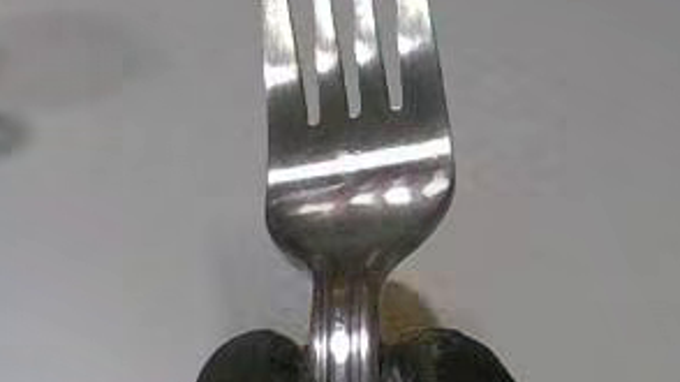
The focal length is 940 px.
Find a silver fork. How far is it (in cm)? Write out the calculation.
Position in the image: (359, 181)
Edge pixels: (272, 231), (436, 225)
Apparent size = sqrt((436 - 272)^2 + (231 - 225)^2) = 164 px
Actual size: about 2.0 cm
Depth = focal length * actual size / apparent size = 940 * 2.0 / 164 = 11.5 cm
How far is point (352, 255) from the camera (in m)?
0.112
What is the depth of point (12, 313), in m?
0.255
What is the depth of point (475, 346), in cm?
9.4
